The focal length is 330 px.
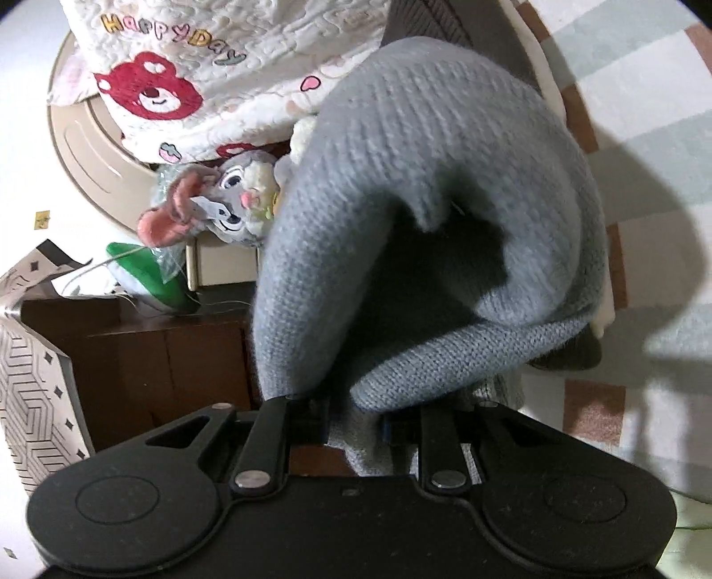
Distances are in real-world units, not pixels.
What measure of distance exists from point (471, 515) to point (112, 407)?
0.591m

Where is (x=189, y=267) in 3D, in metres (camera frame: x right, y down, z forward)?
(-0.370, -0.096, 0.702)

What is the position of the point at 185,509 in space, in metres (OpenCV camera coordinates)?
(-0.029, 0.035, 0.046)

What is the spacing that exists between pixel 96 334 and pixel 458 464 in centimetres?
58.7

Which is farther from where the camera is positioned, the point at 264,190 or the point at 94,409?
the point at 264,190

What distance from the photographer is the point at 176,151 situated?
0.615m

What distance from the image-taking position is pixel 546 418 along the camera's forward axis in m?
0.275

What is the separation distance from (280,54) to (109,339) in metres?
0.525

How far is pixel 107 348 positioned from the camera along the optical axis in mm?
442

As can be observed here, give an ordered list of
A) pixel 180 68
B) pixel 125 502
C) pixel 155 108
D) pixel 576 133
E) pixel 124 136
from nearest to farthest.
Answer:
pixel 125 502 → pixel 576 133 → pixel 180 68 → pixel 155 108 → pixel 124 136

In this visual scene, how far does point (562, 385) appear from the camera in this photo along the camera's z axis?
25.8 centimetres

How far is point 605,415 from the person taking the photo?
0.211 meters

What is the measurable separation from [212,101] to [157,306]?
0.461 meters

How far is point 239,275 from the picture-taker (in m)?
0.747

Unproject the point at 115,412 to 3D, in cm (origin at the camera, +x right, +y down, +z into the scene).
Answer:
(-39.8, 17.5, 44.3)

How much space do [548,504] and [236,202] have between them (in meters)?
0.630

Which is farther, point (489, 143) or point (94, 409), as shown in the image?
point (94, 409)

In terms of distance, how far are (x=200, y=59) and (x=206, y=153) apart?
262 millimetres

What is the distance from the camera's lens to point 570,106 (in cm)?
20.4

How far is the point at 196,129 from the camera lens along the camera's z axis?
1.868 ft

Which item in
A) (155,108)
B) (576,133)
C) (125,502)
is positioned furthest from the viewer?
(155,108)

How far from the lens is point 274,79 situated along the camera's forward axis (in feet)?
1.493

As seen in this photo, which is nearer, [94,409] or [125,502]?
[125,502]
